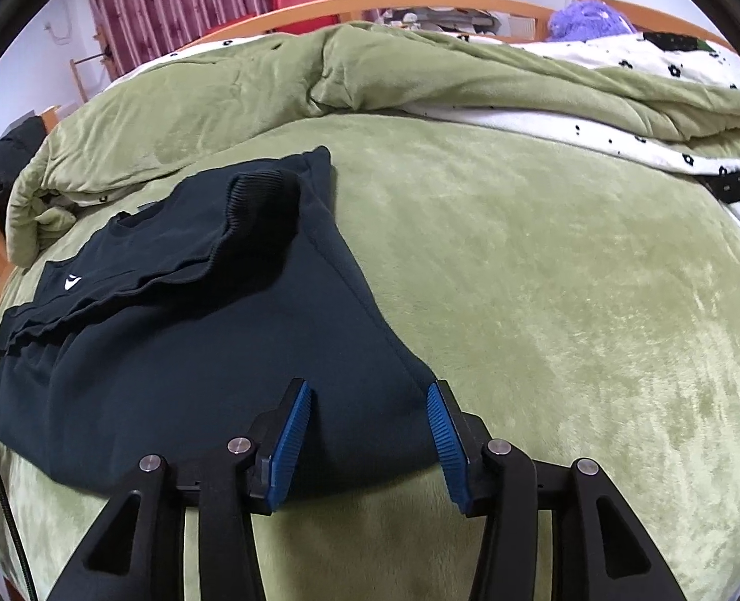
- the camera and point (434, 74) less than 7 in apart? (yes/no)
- no
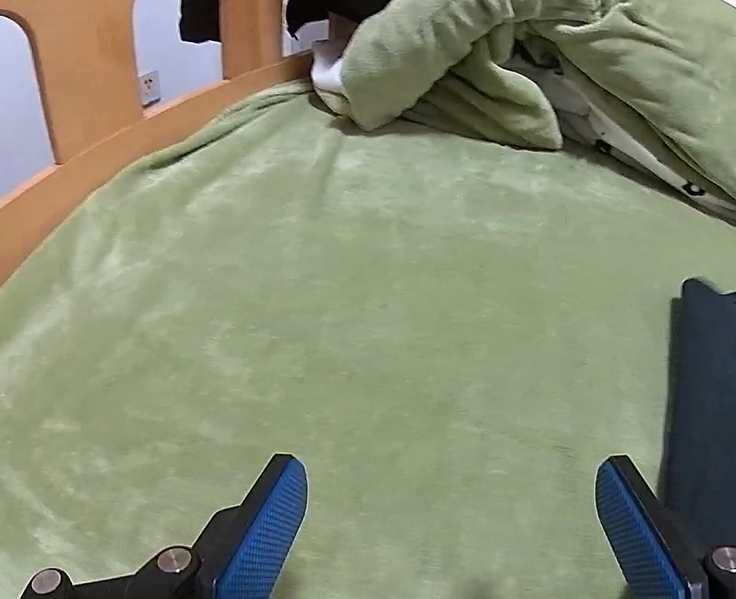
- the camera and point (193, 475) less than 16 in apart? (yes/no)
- yes
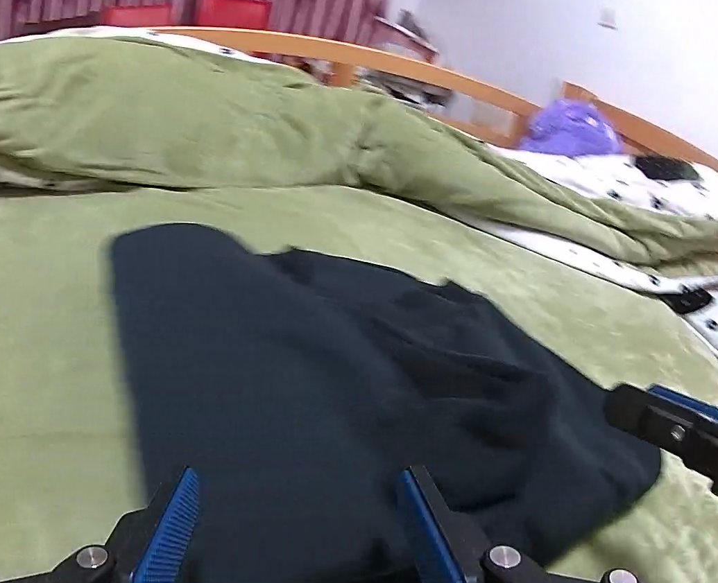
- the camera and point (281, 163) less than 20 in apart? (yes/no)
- no
